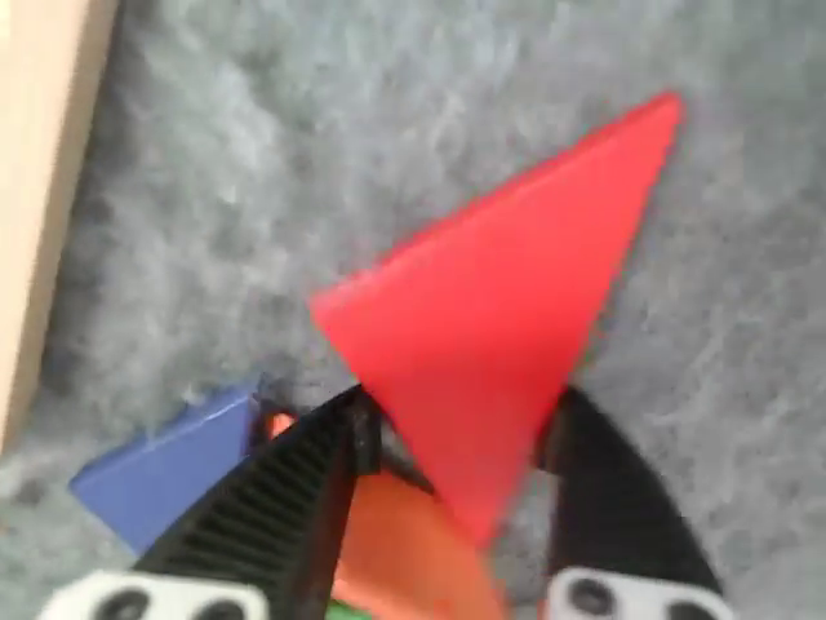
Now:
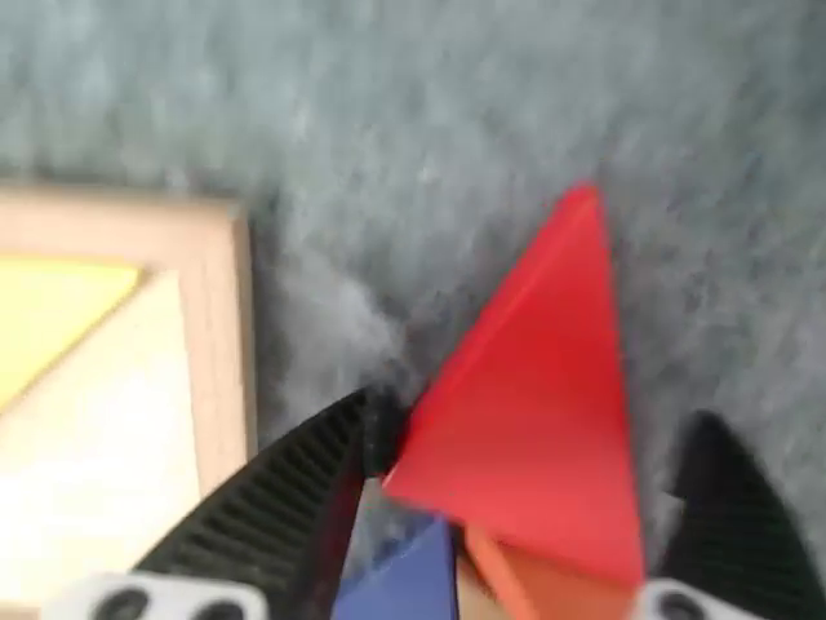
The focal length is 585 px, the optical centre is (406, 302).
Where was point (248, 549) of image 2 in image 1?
on the gripper
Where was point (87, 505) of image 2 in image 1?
out of view
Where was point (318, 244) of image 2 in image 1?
[198, 25]
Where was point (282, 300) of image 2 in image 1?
[139, 80]
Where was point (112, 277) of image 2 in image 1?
out of view
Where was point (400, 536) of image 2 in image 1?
[203, 405]
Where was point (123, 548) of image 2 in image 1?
out of view
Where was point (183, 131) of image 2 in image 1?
out of view
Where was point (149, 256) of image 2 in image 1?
out of view
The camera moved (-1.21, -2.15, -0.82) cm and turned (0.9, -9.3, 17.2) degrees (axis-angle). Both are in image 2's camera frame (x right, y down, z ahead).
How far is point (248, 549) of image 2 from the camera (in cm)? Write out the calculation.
Match in image 1: it moves with the camera, so can't triangulate
Depth by eye ≈ 8.1 cm
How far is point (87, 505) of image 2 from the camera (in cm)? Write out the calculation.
Match in image 1: out of view, so can't triangulate
Depth by eye ≈ 13.2 cm
